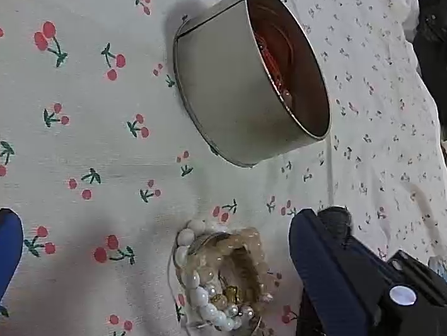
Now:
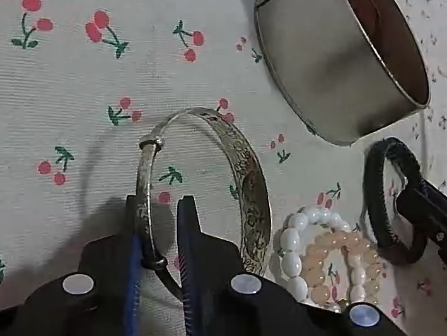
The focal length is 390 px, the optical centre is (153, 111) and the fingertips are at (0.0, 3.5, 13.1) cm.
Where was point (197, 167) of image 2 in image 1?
[113, 172]
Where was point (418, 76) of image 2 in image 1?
[321, 111]
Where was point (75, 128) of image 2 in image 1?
[17, 127]
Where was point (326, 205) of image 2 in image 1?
[221, 218]
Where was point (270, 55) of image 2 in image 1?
[183, 81]
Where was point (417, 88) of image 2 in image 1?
[318, 122]
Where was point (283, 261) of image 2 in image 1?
[178, 264]
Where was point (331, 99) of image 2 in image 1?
[234, 125]
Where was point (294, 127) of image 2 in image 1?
[199, 146]
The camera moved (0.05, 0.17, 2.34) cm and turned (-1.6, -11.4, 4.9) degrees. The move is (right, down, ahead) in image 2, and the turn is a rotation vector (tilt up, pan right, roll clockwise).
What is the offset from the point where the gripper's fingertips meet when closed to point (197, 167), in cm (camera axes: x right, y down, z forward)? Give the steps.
Match in image 1: (113, 172)
Lens distortion: small
Without the rotation = (113, 172) rotated by (1.6, 11.4, -4.9) degrees = (196, 161)
Parallax in y = 161 - 167 = -6 px, too small to triangulate
Depth ~ 13.7 cm
Right of the camera = (x - centre x) * depth / focal length = (197 - 153) * 13.7 / 390 = 1.5 cm
Down from the camera = (y - centre y) * depth / focal length = (167 - 111) * 13.7 / 390 = 2.0 cm
From the fingertips = (right, down, depth) - fingertips = (1.5, 2.0, 13.7) - (0.0, 3.5, 13.1) = (1.5, -1.5, 0.6) cm
If I closed now, would that point be between the fingertips? maybe
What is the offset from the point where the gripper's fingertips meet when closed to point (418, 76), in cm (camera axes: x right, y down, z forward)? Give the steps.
Match in image 1: (321, 111)
Lens distortion: too large to triangulate
Depth ~ 18.7 cm
Right of the camera ~ 15.4 cm
Down from the camera ~ -2.0 cm
From the fingertips = (right, down, depth) - fingertips = (15.4, -2.0, 18.7) - (0.0, 3.5, 13.1) = (15.4, -5.5, 5.6) cm
If I closed now, would that point be between the fingertips? no
